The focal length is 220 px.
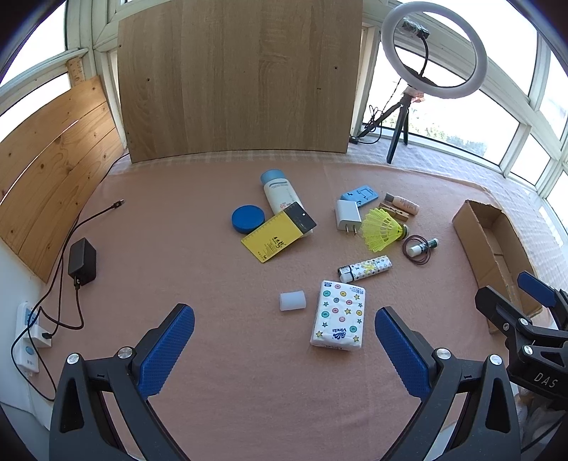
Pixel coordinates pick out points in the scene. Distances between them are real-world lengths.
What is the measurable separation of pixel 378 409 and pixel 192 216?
38.4 cm

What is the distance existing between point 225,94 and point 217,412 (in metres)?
0.542

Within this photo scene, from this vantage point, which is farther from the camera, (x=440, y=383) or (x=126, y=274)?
(x=126, y=274)

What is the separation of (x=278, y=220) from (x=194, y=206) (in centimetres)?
15.6

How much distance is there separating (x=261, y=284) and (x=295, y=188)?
0.654 ft

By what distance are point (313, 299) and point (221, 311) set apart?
4.54 inches

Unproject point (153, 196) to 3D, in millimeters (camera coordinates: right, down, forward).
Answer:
(-259, -89, 366)

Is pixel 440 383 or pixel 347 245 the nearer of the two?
pixel 440 383

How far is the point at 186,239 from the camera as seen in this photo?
1.015ft

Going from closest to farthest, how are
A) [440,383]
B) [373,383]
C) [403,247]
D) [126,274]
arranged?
[440,383] → [373,383] → [126,274] → [403,247]

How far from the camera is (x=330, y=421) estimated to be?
0.173m

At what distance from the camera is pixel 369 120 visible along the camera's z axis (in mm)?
508

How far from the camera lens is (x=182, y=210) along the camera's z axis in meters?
0.347

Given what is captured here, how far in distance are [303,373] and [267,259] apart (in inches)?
6.08

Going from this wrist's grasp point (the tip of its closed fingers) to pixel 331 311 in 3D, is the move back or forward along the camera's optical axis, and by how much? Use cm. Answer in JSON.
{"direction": "forward", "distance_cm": 9.6}

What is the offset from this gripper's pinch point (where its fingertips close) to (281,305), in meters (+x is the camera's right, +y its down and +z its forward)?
(-0.004, 0.040, 0.118)

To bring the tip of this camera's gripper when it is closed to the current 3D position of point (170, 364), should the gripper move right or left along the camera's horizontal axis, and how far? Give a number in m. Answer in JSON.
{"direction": "left", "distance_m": 0.050}

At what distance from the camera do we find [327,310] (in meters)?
0.228

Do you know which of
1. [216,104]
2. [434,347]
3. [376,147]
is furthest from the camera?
[376,147]

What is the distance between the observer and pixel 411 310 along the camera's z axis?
0.257 meters

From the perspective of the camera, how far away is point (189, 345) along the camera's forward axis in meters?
0.218

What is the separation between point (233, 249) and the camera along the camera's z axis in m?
0.305

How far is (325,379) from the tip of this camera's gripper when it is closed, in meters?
0.146

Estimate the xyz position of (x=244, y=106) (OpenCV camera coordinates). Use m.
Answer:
(-0.089, -0.293, 0.400)

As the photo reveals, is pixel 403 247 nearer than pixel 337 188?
Yes

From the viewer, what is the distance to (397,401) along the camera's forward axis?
0.598ft

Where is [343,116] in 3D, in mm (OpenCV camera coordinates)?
(132, -285, 428)
